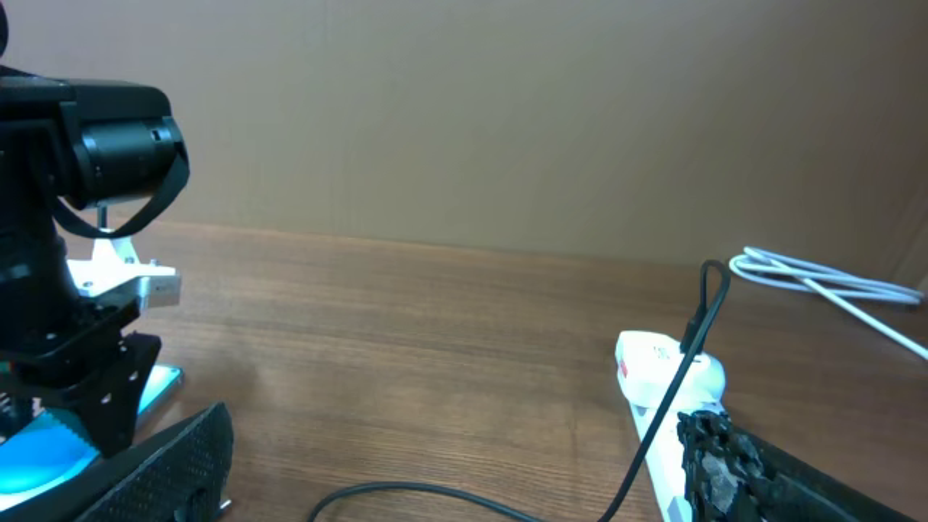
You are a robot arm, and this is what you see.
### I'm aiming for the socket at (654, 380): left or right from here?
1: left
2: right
2

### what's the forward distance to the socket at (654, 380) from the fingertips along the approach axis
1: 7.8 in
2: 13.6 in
1

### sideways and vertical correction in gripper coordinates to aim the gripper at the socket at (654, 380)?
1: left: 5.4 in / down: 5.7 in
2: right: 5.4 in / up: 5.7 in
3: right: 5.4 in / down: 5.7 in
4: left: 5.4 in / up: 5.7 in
3

